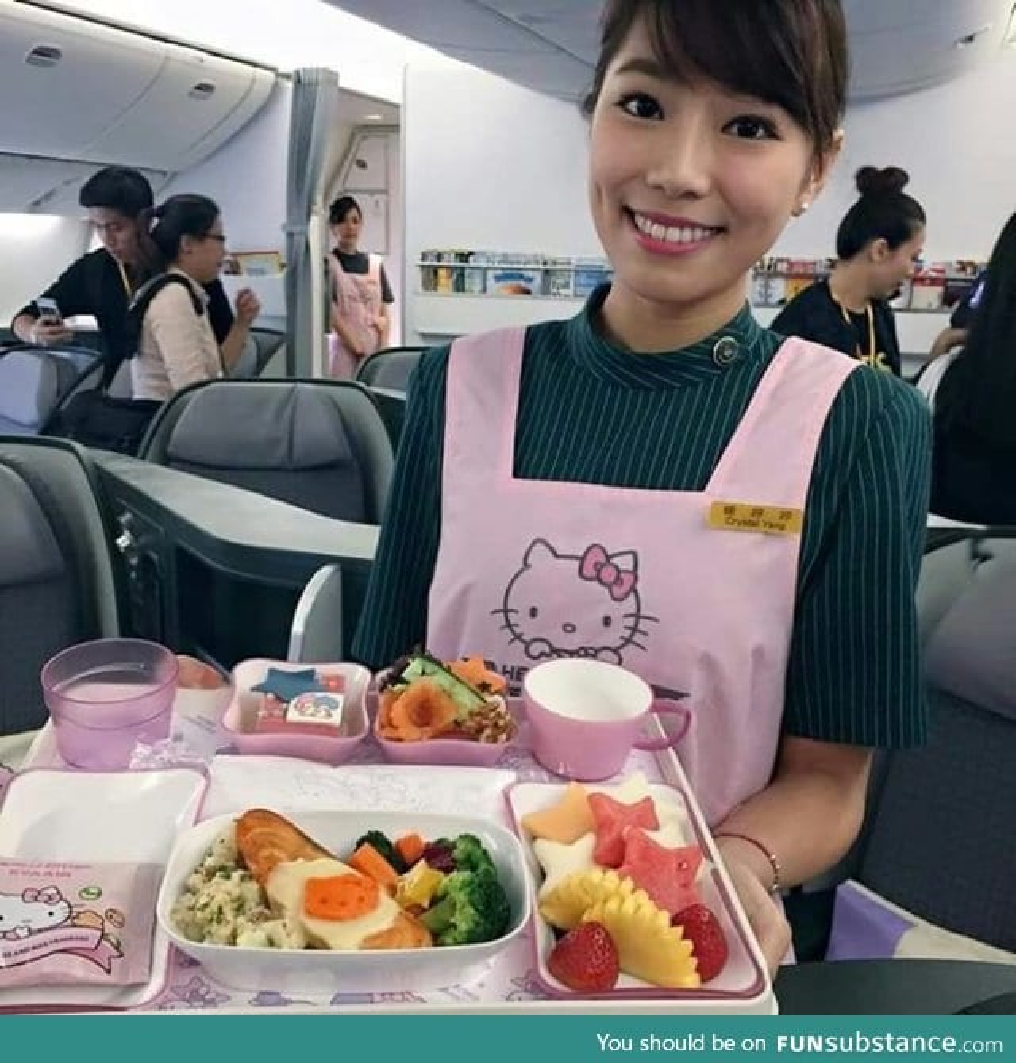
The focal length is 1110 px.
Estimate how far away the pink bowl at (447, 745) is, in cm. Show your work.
Edges: (369, 709), (526, 744)
True size ≈ 11.2 cm
Size in pixels = √((526 - 369)² + (744 - 709)²) = 161 px
Depth = focal length × true size / size in pixels = 1110 × 11.2 / 161 = 77.2 cm
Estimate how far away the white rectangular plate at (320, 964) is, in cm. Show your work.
Edges: (159, 901), (531, 901)
True size ≈ 18.6 cm
Size in pixels = 531 - 159 = 372 px
Depth = focal length × true size / size in pixels = 1110 × 18.6 / 372 = 55.5 cm
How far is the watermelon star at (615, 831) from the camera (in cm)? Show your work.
Edges: (612, 797), (612, 869)
True size ≈ 4.4 cm
Size in pixels = 869 - 797 = 72 px
Depth = focal length × true size / size in pixels = 1110 × 4.4 / 72 = 67.8 cm
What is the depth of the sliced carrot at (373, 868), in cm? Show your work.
Edges: (354, 850), (397, 884)
True size ≈ 3.2 cm
Size in pixels = √((397 - 354)² + (884 - 850)²) = 55 px
Depth = focal length × true size / size in pixels = 1110 × 3.2 / 55 = 64.6 cm
